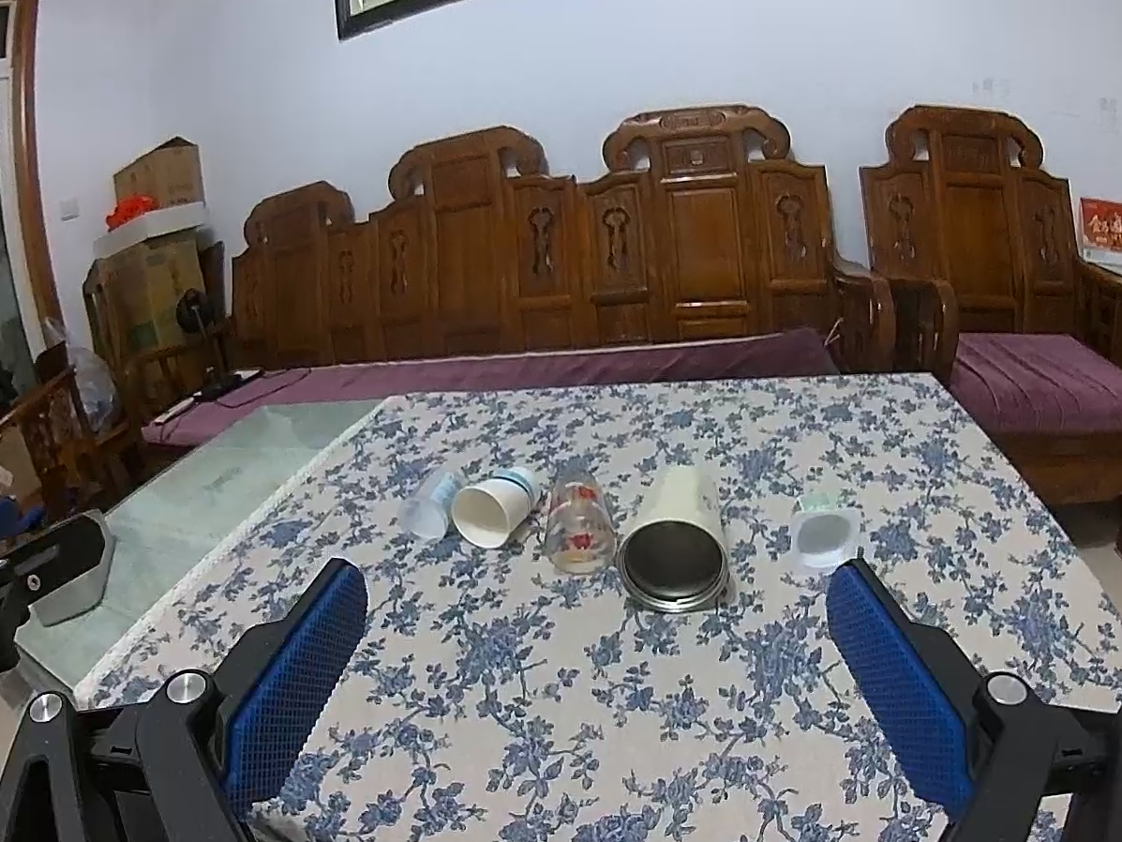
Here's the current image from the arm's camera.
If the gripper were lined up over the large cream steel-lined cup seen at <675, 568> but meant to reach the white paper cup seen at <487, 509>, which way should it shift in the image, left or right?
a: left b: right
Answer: a
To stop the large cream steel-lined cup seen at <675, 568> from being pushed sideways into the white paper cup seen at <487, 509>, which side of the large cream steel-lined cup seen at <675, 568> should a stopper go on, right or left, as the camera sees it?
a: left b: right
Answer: a
